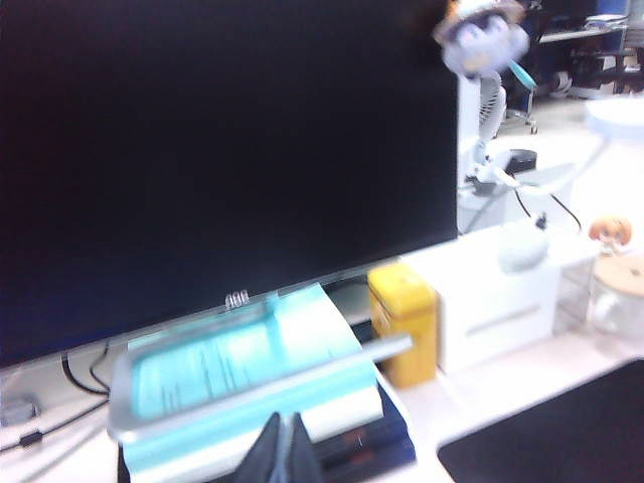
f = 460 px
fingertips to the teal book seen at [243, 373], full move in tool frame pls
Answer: 8.9 cm left / 30.4 cm down / 28.6 cm forward
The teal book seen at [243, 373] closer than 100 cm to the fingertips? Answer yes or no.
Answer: Yes
